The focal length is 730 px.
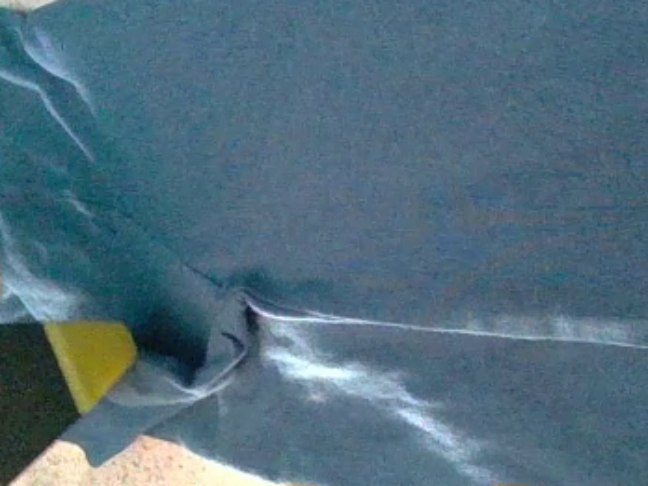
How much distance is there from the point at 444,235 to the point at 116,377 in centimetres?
14.8

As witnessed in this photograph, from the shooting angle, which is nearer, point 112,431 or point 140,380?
point 140,380

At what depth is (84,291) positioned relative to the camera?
0.362 metres

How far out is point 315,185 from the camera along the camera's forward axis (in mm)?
260

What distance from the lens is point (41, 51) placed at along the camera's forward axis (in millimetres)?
314

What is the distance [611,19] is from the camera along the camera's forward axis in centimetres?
17.7

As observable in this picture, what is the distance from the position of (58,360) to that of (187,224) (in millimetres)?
74

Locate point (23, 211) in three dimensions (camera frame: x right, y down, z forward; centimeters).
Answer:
(-15.0, -1.6, 38.1)

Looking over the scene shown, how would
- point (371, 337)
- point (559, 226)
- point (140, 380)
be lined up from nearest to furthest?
point (559, 226)
point (371, 337)
point (140, 380)

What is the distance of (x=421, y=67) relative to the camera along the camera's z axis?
0.716 ft

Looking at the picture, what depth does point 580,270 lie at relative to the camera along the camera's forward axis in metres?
0.199

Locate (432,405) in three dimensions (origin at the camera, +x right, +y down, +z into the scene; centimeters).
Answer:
(3.8, 5.6, 24.8)

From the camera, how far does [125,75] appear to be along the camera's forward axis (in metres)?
0.315

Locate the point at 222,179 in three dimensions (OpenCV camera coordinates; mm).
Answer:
(-39, -25, 293)

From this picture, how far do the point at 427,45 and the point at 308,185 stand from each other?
0.071 meters

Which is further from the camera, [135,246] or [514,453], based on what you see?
[135,246]

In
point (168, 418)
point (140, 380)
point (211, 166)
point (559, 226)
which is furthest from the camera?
point (168, 418)

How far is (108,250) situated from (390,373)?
0.520 ft

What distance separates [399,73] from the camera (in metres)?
0.224

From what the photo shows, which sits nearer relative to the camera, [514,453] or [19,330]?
[514,453]

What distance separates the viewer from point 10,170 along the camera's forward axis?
0.386m

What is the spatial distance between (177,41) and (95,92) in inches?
1.80

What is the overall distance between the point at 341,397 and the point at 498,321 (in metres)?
0.081
